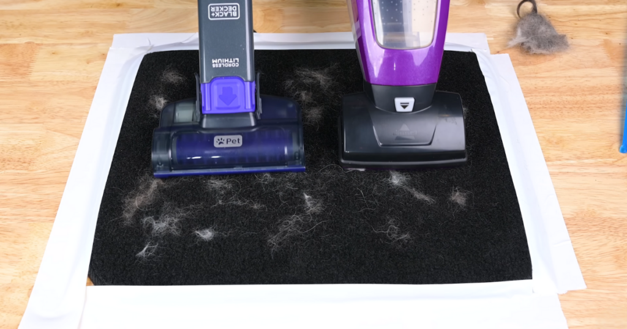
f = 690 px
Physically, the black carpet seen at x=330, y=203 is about 45.0 centimeters in length.
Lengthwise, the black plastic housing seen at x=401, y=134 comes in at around 13.5 centimeters.
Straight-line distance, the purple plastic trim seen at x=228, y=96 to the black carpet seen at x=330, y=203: 16.5 centimeters.
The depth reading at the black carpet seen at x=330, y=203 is 76.0 centimeters.
